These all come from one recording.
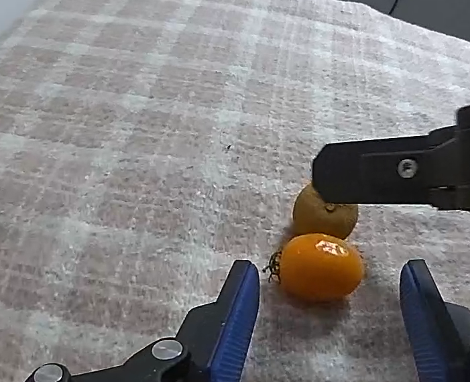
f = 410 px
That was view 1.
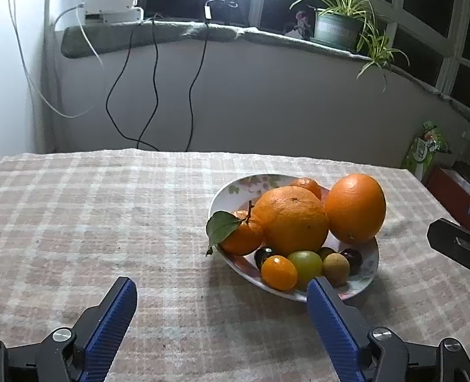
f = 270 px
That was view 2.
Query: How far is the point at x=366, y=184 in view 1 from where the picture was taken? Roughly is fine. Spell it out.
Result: Four inches
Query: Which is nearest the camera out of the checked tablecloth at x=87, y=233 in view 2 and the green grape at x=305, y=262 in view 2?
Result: The green grape
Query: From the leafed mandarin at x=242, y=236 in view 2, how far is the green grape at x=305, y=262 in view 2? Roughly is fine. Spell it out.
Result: Two inches
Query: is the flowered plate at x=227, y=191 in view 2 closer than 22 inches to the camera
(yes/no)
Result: Yes
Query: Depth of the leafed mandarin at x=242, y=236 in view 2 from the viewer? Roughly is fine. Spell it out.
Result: Eight inches
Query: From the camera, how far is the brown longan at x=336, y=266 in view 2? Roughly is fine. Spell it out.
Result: Eight inches
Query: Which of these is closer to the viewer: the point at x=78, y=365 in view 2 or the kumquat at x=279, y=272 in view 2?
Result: The point at x=78, y=365 in view 2
